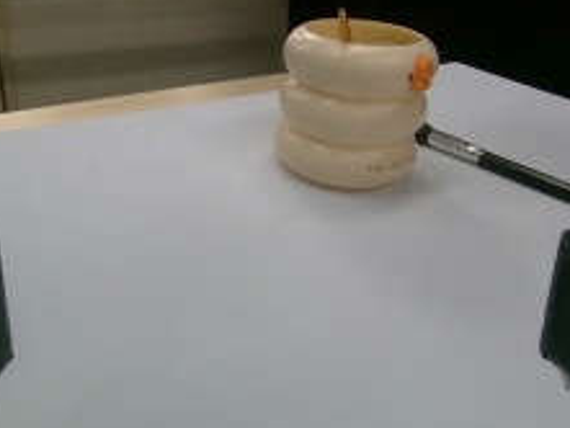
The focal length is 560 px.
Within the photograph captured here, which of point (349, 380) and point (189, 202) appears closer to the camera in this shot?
point (349, 380)

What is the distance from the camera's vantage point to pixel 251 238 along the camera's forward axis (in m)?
0.330

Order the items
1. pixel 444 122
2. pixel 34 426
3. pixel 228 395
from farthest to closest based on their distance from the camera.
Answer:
pixel 444 122
pixel 228 395
pixel 34 426

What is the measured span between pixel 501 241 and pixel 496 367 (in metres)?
0.118

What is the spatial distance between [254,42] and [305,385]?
185.6cm

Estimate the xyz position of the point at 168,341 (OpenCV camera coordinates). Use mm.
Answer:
(-53, 58, 249)

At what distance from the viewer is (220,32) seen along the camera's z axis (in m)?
1.847

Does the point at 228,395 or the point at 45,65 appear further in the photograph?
the point at 45,65

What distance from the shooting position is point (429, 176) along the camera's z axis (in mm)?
433

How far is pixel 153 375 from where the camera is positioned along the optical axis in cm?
23.1

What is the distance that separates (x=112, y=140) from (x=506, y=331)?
30.3 cm

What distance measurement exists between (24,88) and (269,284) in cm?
145.1

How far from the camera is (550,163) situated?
0.478 metres

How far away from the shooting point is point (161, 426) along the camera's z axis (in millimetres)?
209

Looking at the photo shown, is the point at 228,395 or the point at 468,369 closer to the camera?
the point at 228,395

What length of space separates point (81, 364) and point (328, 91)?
0.227 metres

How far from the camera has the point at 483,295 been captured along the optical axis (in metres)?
0.309

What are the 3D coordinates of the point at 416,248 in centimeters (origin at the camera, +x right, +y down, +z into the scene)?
(7.6, 2.1, 34.2)

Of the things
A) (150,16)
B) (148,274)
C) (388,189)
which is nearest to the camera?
(148,274)

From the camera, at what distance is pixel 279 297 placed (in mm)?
286

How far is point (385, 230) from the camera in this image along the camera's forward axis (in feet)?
1.167

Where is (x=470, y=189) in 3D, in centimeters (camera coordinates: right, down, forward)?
(13.1, -1.7, 41.9)

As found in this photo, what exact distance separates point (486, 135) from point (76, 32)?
1337 millimetres
